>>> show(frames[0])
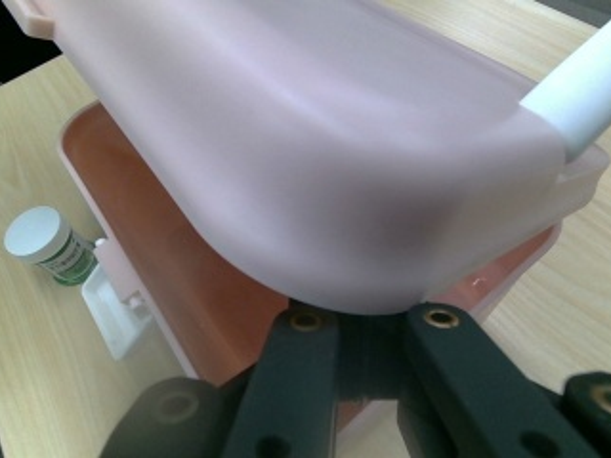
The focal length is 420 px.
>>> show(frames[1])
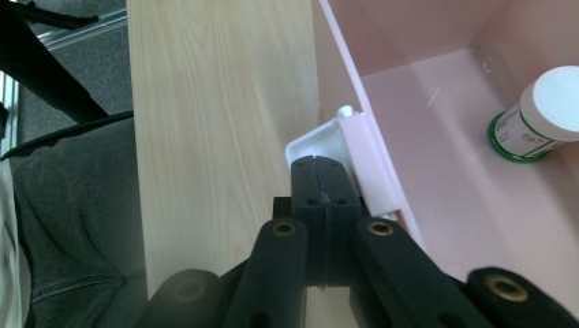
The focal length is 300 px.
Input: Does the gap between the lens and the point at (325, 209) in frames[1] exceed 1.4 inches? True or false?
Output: True
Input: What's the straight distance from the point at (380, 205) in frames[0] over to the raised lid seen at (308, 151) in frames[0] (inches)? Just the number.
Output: 0.5
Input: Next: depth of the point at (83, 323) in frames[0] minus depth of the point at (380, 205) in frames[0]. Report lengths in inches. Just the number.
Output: 9.5
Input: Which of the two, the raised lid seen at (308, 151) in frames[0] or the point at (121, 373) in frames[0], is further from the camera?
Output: point at (121, 373) in frames[0]
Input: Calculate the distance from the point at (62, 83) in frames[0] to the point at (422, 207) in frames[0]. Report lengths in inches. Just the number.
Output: 20.6
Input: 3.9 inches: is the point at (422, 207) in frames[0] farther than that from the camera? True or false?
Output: False
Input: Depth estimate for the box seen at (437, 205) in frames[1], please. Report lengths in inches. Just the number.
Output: 7.9
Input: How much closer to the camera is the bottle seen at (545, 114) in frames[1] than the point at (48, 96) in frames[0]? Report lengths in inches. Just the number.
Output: 11.9
